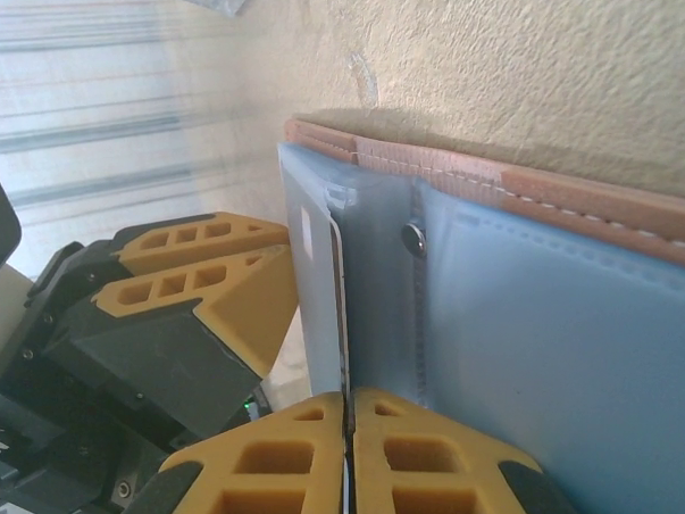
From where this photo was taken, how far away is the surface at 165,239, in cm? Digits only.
17

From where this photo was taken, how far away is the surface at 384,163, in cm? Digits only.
9

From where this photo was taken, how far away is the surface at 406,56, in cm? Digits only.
8

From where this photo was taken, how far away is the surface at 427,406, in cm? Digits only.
10

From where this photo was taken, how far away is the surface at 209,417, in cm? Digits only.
15

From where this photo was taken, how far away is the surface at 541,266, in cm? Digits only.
6

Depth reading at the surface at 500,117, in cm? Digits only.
6

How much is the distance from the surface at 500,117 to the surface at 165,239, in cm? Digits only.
15

